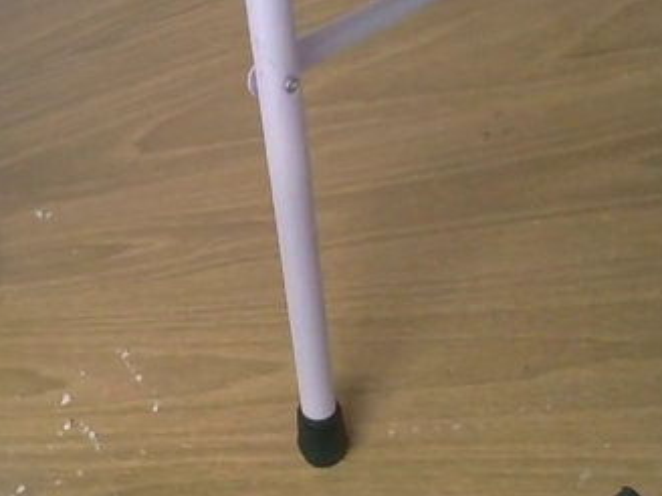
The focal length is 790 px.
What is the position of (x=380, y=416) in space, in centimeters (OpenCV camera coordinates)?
(1.9, 6.7, 31.7)

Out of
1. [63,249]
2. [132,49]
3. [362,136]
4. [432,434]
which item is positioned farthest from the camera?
[132,49]

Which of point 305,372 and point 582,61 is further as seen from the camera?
point 582,61

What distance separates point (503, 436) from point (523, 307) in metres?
0.050

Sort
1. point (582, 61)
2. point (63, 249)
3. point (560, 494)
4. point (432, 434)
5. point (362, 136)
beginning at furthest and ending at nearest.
point (63, 249)
point (362, 136)
point (582, 61)
point (432, 434)
point (560, 494)

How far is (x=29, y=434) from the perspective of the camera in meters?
0.409

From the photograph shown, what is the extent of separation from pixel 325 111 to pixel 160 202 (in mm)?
106

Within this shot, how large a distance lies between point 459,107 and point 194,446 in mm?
192

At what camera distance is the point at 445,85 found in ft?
1.211

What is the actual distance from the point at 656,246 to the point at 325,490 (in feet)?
0.501

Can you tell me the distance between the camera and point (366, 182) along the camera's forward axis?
1.208 ft

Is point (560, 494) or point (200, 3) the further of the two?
point (200, 3)

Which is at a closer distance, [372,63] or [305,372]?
[305,372]

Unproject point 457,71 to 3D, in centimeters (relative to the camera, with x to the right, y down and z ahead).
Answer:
(5.6, -7.9, 36.9)

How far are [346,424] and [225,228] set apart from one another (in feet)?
0.416

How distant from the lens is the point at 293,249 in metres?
0.261

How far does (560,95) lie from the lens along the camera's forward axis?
339 millimetres

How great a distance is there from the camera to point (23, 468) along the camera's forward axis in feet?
1.317

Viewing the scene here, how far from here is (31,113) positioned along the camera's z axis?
53.6 cm

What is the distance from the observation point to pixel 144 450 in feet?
1.205

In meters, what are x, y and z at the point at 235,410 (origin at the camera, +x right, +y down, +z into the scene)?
(-0.043, 0.073, 0.351)

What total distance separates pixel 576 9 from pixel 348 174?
11.8 cm

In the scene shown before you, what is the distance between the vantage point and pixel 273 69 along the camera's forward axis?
0.756ft
